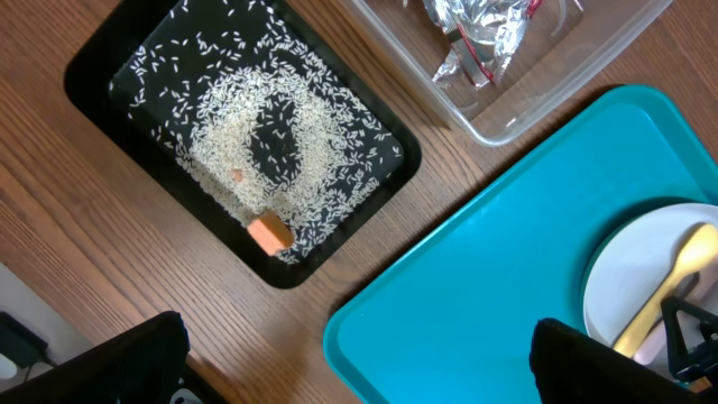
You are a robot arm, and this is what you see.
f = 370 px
Let me know whether the orange cube at (x=270, y=233) exceeds 4.9 cm in width. Return a boolean.
False

What's the 3D distance the black tray at (x=126, y=29) to the orange cube at (x=270, y=233)?
21.4 cm

